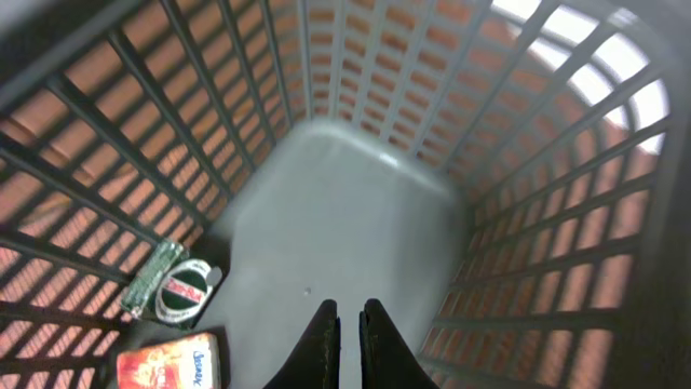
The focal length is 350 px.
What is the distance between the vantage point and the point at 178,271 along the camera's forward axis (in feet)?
0.91

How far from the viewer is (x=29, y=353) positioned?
8.30 inches

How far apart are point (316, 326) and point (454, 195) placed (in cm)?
34.3

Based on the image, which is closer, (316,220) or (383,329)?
(383,329)

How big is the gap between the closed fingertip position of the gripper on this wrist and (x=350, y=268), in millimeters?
264

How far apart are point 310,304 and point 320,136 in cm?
18.7

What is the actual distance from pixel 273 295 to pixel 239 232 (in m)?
0.07

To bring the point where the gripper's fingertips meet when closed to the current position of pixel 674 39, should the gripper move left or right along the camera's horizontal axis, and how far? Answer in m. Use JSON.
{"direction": "right", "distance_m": 0.162}

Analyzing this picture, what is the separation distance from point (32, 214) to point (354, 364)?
0.27 m

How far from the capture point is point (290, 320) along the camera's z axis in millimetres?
332

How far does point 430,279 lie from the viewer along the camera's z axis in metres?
0.36

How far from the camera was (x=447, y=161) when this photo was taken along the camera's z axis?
363 millimetres

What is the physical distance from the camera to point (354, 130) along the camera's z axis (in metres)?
0.40

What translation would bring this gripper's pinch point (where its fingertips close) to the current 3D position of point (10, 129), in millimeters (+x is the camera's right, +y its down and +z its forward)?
(-140, -61, 49)

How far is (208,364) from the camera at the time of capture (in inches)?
11.31

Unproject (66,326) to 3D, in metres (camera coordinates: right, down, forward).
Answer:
(-0.186, 0.087, 0.229)

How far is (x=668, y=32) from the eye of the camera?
17.3cm

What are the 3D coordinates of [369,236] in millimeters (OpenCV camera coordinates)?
(23, 43, 373)

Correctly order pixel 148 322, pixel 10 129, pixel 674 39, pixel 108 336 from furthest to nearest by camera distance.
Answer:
pixel 148 322 → pixel 108 336 → pixel 674 39 → pixel 10 129

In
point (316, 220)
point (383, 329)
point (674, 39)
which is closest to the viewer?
point (383, 329)

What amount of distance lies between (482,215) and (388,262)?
110 mm

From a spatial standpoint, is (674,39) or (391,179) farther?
(391,179)

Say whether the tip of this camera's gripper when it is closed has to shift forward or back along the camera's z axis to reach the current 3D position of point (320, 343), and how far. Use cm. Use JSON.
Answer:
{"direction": "back", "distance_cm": 2.4}

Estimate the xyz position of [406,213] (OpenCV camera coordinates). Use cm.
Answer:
(6.4, 2.0, 38.7)

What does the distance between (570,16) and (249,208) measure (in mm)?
310

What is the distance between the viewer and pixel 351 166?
0.40m

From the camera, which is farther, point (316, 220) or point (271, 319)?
point (316, 220)
